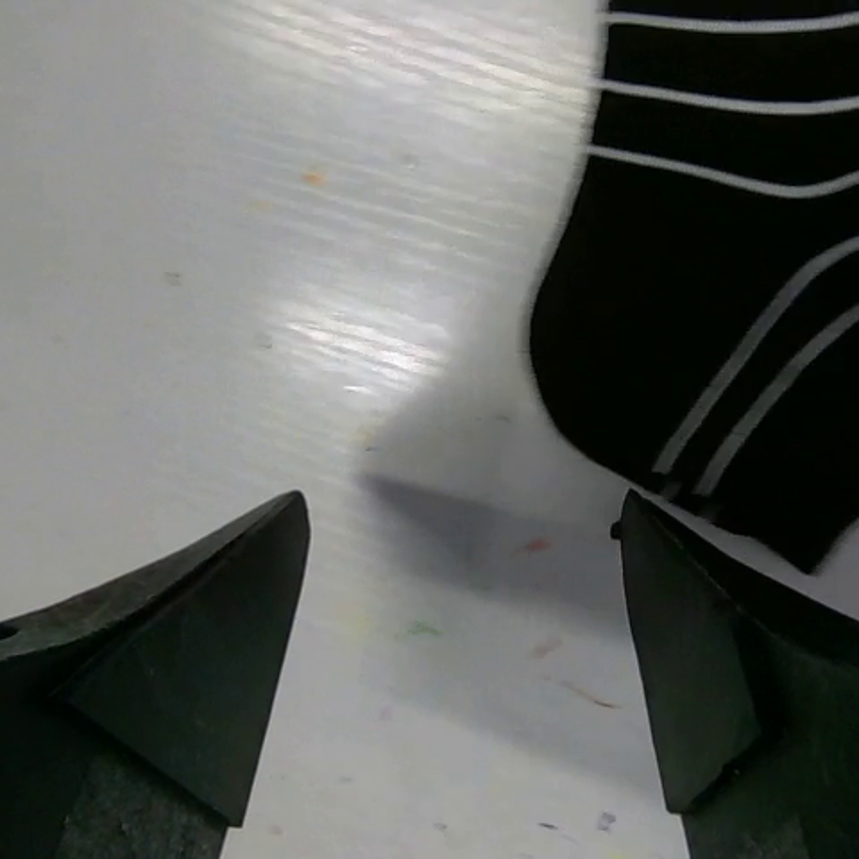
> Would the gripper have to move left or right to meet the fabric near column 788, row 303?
right
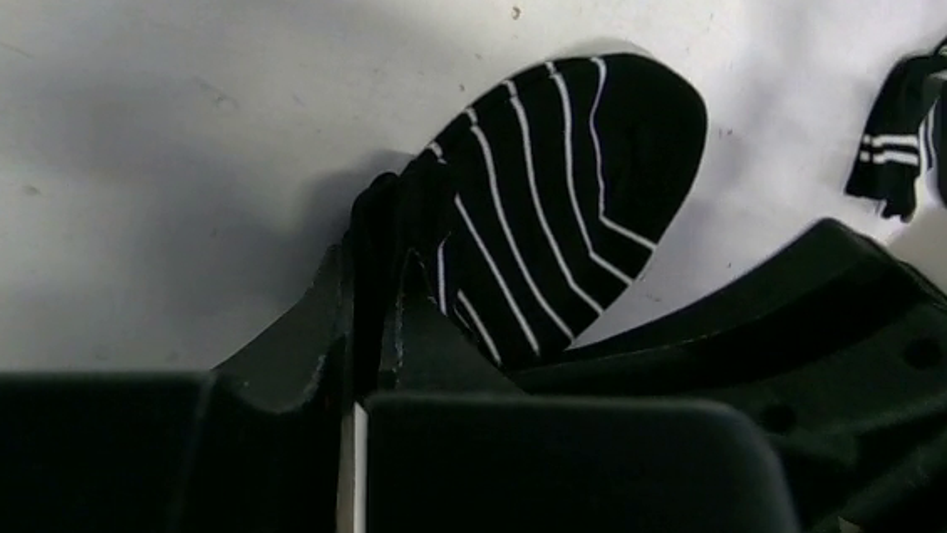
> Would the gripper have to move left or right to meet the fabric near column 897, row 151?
right
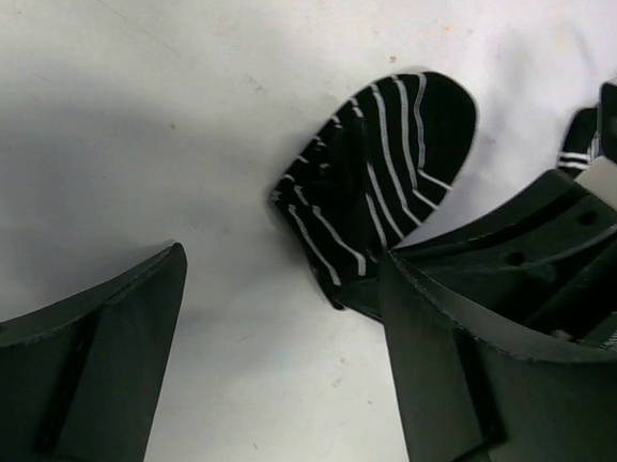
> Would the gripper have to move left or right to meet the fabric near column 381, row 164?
right
